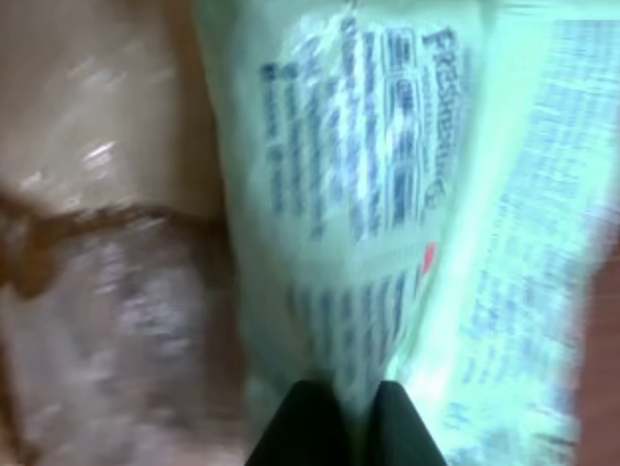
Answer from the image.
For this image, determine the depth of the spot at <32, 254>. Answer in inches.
5.4 in
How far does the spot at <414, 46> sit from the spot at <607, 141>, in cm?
8.2 cm
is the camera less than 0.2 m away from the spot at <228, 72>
Yep
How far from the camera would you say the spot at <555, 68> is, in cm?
15.8 cm
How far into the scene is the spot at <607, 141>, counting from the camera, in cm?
17.9 cm
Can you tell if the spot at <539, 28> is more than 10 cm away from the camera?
Yep
